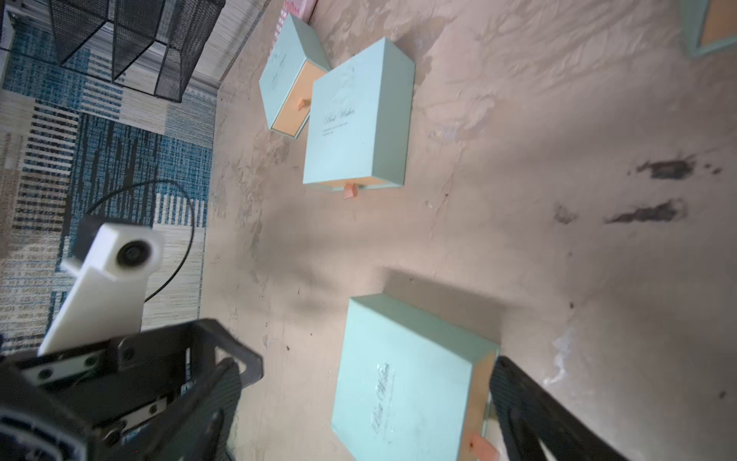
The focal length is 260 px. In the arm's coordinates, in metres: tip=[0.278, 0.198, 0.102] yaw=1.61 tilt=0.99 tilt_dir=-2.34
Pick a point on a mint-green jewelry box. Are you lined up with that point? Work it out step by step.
Mint-green jewelry box: pixel (298, 63)
Spot straight below the gripper: (443, 350)
Offset right in the picture ≈ -0.151 m
Offset up in the picture ≈ 0.244 m
Picture right, in the arm's axes = (cos(yaw), sin(yaw)) = (cos(1.61), sin(1.61)) = (-0.039, 0.999)
Picture up, in the arm's axes = (-sin(yaw), cos(yaw)) = (-0.999, -0.039)
Move = offset right * picture right + offset up * picture up = -0.151 * (-0.039, 0.999) + 0.244 * (-0.999, -0.039) = (-0.238, -0.160) m
New position = tip + move = (0.278, 0.198) + (-0.238, -0.160) = (0.040, 0.038) m
Length of the move = sqrt((-0.238)^2 + (-0.160)^2) = 0.287 m
Lined up (within 0.02 m)? 0.287 >= 0.02, so no
